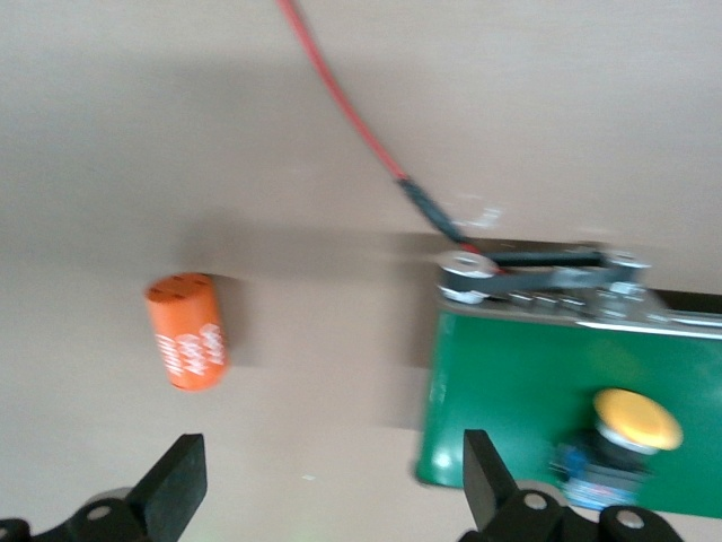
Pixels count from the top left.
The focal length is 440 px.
* **the yellow-capped button at (634, 427) width across:** 0.029 m.
* **the yellow-capped button at (634, 427) distance from lens:** 0.253 m.
